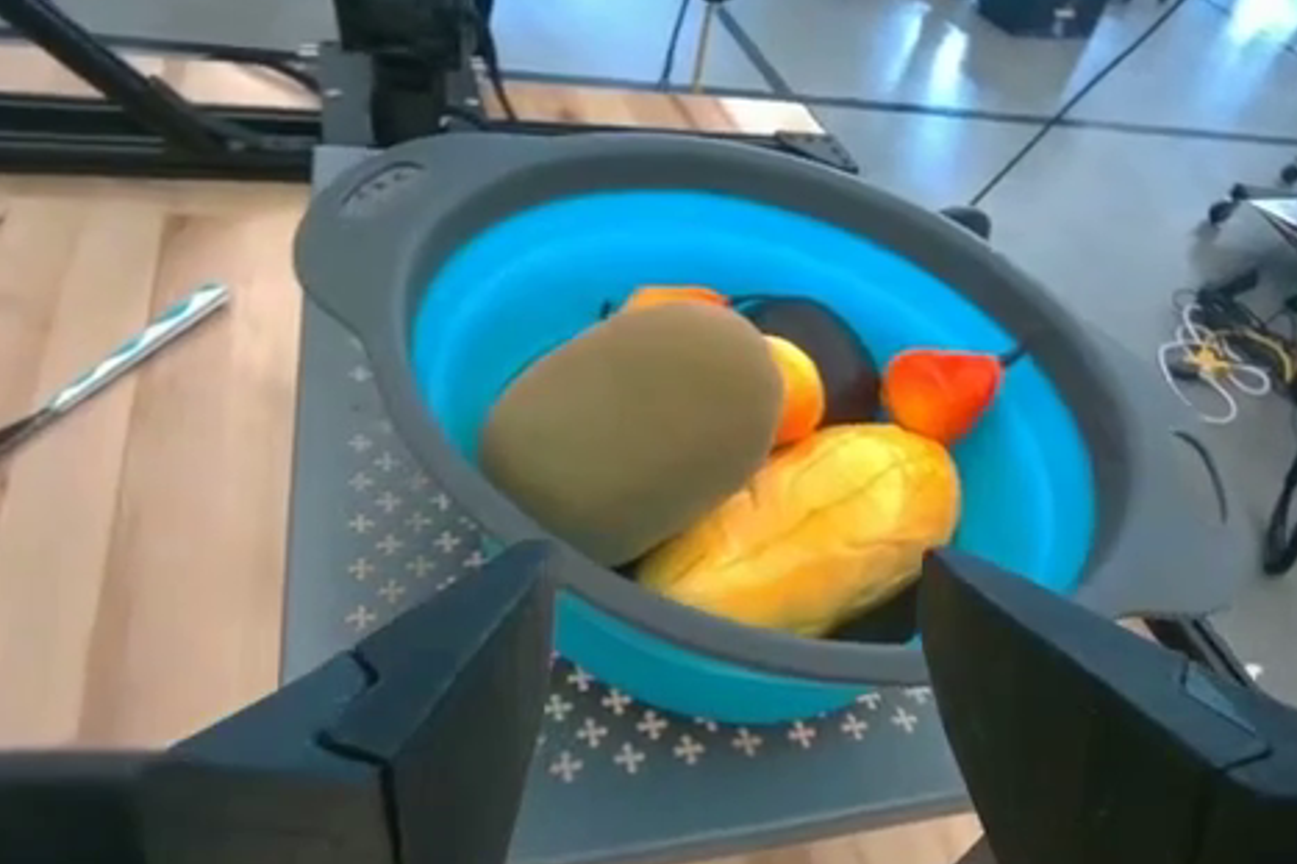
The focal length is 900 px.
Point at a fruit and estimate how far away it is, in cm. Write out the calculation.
Location: (734, 459)
Opposite edges: (574, 336), (701, 511)
Apparent size = √((701 − 574)² + (511 − 336)²) = 216 px
Actual size ≈ 4.7 cm
Distance from the camera = focal length × actual size / apparent size = 900 × 4.7 / 216 = 19.6 cm
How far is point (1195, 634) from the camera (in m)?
0.488
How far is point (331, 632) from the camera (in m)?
0.233
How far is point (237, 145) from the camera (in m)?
0.627
